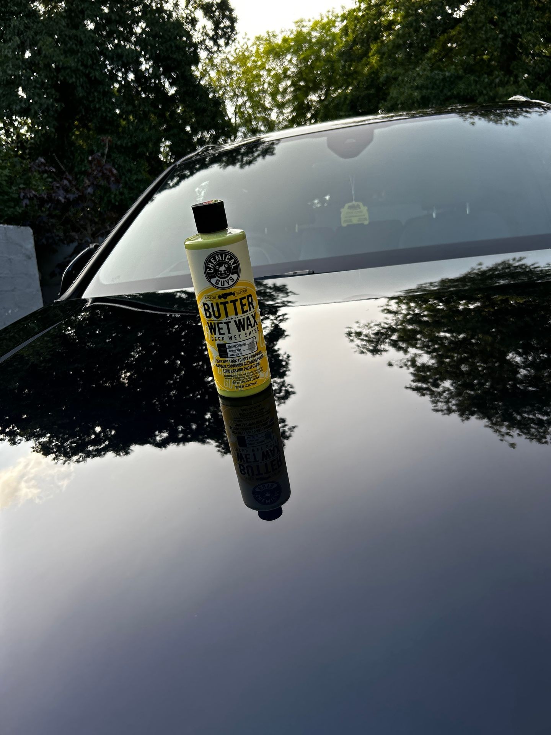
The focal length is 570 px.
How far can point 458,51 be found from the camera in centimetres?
1670

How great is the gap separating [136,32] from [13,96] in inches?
173

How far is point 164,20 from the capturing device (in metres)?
17.2

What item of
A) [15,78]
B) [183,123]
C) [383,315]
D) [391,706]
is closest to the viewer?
[391,706]

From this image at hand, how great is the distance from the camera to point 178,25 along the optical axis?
1734 cm

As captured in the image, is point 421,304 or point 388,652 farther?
point 421,304

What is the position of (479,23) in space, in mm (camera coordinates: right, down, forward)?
(5465, -9205, 15188)

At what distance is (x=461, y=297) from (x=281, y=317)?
1.27 feet

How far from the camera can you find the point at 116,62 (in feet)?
53.1

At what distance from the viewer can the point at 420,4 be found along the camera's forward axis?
16.5 m

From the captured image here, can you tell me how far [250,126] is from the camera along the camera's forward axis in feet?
100

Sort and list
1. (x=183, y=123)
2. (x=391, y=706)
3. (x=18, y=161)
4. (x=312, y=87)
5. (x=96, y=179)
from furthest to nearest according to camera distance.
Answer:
(x=312, y=87)
(x=183, y=123)
(x=18, y=161)
(x=96, y=179)
(x=391, y=706)

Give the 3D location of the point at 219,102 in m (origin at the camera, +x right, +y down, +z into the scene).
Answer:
(-1.92, -9.13, 19.58)

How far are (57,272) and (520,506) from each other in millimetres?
9786

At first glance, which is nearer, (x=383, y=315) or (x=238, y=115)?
(x=383, y=315)

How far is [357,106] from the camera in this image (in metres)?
21.3

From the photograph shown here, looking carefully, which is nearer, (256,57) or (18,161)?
(18,161)

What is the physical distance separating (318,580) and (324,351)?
1.85 ft

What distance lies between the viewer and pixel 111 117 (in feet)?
54.1

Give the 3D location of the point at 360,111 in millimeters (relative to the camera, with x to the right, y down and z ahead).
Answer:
(3215, -9674, 21422)

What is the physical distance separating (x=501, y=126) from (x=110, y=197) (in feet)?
48.3

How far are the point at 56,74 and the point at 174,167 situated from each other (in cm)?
1614

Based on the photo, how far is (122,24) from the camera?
16.6 m
